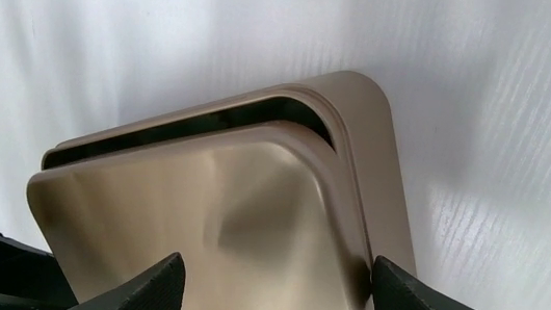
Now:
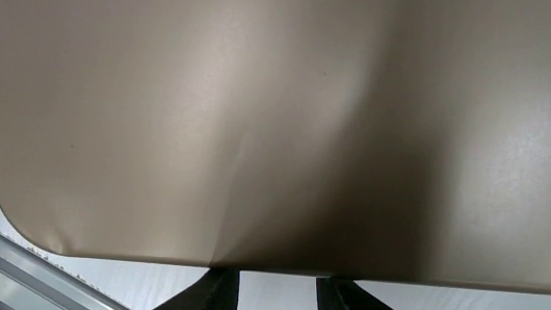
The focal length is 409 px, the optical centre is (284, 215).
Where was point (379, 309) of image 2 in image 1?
on the gripper
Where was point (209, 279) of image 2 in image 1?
on the gripper
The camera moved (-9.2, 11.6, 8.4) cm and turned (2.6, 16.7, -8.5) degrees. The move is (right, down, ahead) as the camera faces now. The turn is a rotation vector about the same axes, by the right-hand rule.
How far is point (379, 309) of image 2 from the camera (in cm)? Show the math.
Match in image 1: it moves with the camera, so can't triangulate
Depth ≈ 9.5 cm
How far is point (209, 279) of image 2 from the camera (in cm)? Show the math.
Match in image 1: it moves with the camera, so can't triangulate
Depth ≈ 11.8 cm
